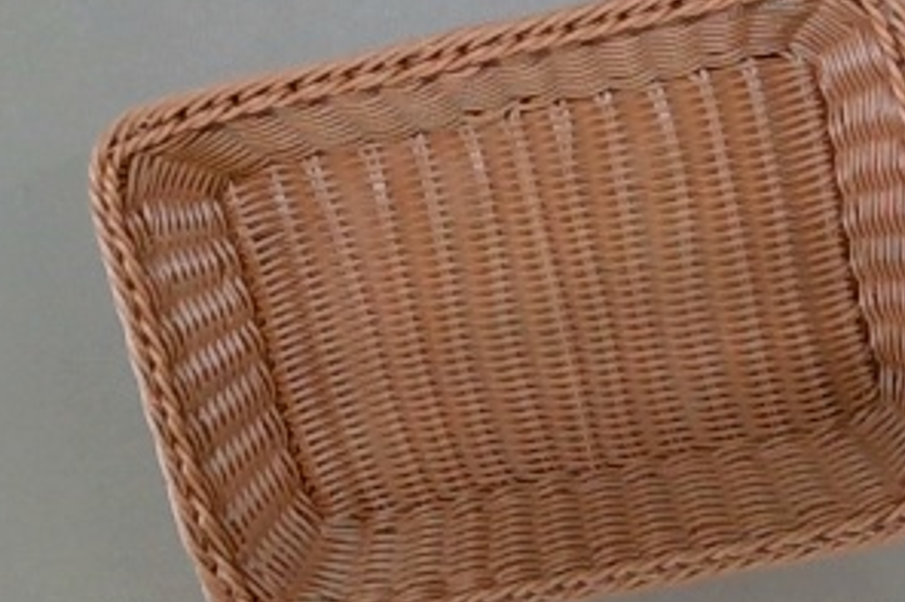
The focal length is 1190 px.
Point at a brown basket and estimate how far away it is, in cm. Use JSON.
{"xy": [567, 304], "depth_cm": 54.2}
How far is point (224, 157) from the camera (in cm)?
51.6
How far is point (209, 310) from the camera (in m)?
0.526
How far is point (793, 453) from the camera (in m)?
0.535
